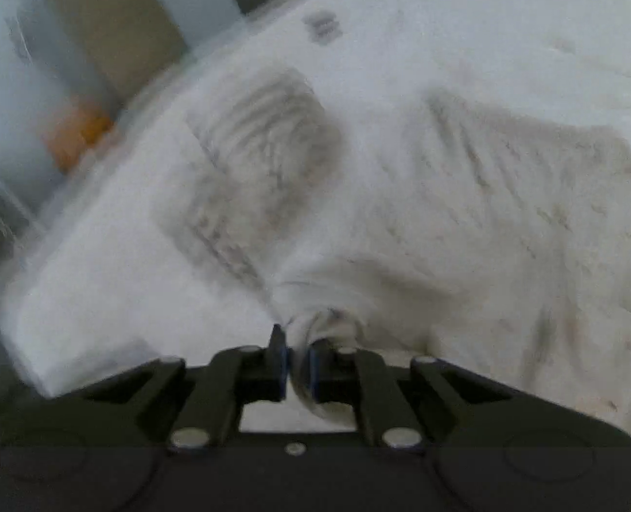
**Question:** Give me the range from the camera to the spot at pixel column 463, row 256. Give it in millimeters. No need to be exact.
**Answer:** 341 mm.

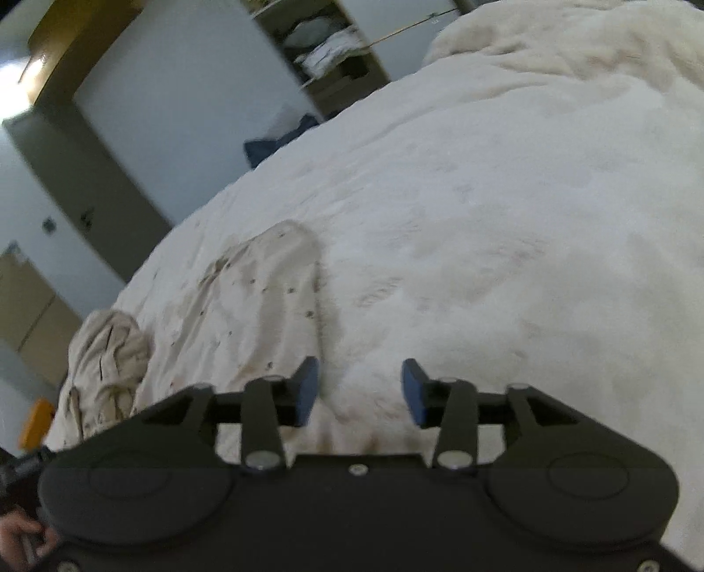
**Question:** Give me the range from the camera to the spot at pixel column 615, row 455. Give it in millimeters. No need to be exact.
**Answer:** 47 mm.

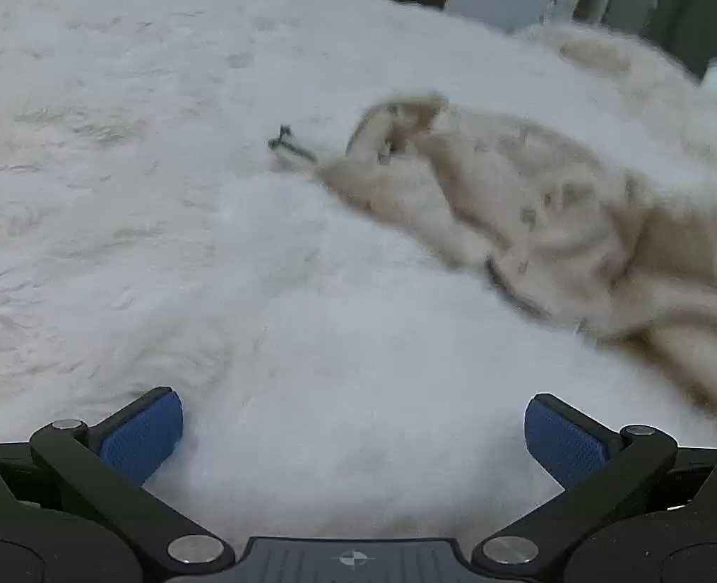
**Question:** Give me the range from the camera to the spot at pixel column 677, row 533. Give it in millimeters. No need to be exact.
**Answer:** 58 mm.

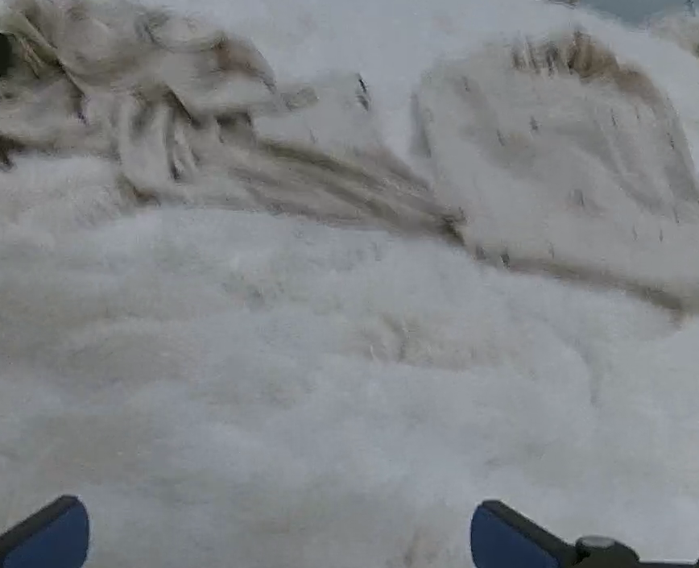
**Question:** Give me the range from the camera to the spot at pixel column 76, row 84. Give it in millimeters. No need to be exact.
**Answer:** 383 mm.

